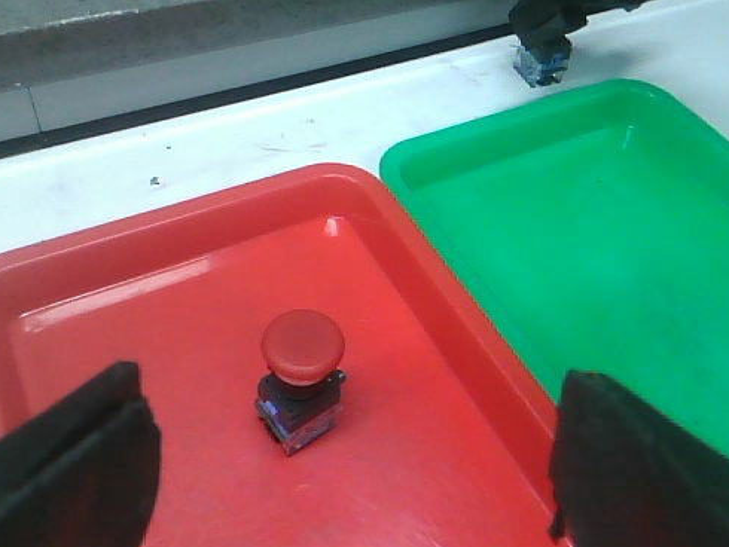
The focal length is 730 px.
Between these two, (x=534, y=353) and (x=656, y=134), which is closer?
(x=534, y=353)

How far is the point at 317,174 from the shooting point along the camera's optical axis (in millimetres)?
476

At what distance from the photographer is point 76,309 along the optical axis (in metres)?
0.42

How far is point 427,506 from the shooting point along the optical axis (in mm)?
368

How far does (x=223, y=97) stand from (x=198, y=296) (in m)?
0.20

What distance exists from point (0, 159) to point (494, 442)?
376 mm

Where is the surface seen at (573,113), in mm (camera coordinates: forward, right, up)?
(559, 161, 123)

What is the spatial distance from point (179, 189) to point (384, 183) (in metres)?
0.14

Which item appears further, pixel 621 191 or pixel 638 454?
pixel 621 191

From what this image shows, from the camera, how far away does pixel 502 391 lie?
390 mm

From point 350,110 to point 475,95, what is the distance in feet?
0.36

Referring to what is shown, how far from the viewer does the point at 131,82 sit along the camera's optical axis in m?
0.51

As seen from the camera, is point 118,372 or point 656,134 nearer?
point 118,372

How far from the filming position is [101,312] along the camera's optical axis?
425mm

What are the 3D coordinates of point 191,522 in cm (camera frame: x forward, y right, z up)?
(35.3, -8.2, -11.8)

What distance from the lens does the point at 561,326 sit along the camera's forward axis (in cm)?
45.2

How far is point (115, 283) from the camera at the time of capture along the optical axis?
0.44m

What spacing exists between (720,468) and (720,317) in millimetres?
429

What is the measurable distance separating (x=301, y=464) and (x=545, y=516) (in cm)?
12.5

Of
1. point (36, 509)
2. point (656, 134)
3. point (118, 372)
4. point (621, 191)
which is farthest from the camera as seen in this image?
point (656, 134)

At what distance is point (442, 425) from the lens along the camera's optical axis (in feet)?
1.30

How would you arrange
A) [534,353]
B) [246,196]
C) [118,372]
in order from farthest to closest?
[246,196]
[534,353]
[118,372]

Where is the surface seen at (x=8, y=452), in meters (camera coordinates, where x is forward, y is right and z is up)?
(0.080, -0.038, -0.019)
